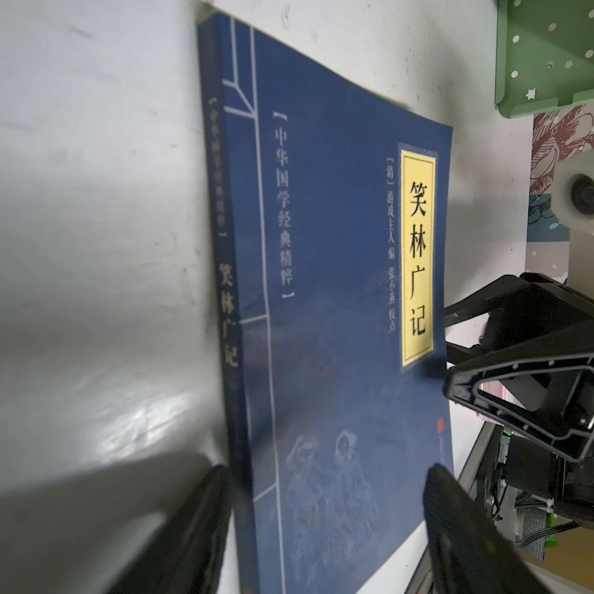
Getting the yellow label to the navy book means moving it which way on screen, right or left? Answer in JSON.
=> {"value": "left"}
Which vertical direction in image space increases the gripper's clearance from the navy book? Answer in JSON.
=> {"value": "down"}
